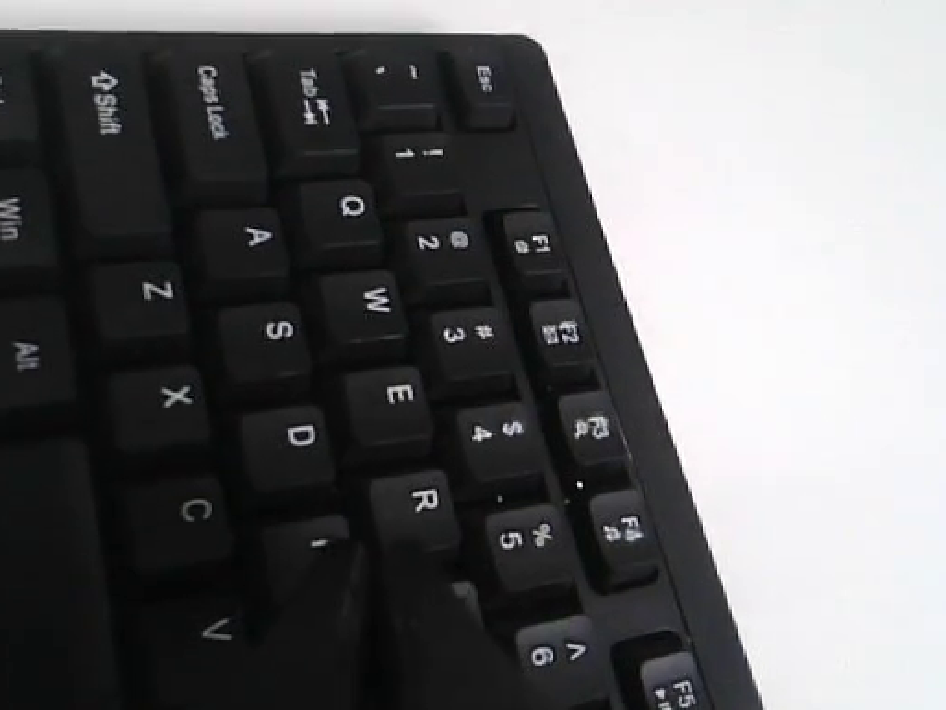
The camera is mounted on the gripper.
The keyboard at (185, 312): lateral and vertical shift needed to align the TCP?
0.031 meters to the left, 0.034 meters up
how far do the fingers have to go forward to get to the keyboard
~0.048 meters
